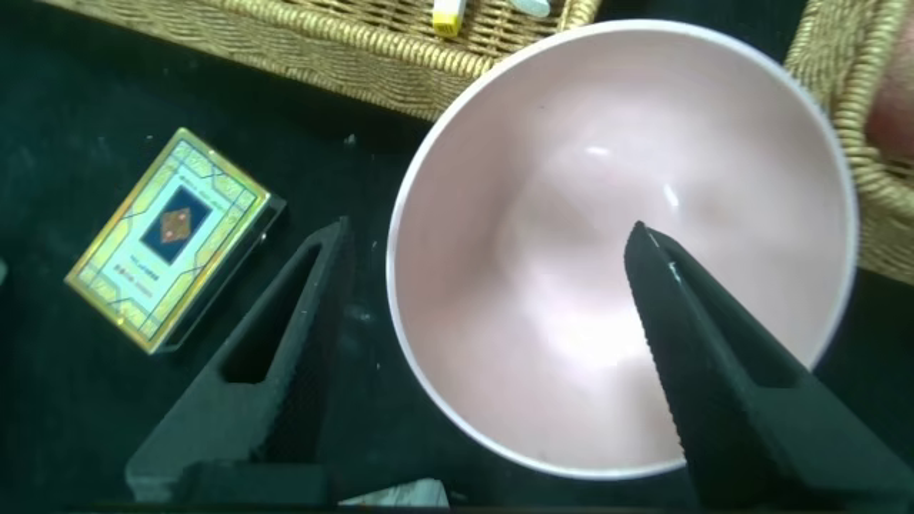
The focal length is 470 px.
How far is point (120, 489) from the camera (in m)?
0.233
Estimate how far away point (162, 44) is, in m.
0.257
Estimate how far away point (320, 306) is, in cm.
9.5
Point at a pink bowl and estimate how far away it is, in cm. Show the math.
Location: (639, 122)
Endpoints: (425, 389), (809, 97)
Size in the image = √((809 − 425)² + (389 − 97)²) = 482 px
Physical size ≈ 14.5 cm
Depth = focal length × physical size ÷ size in the image = 470 × 14.5 ÷ 482 = 14.1 cm
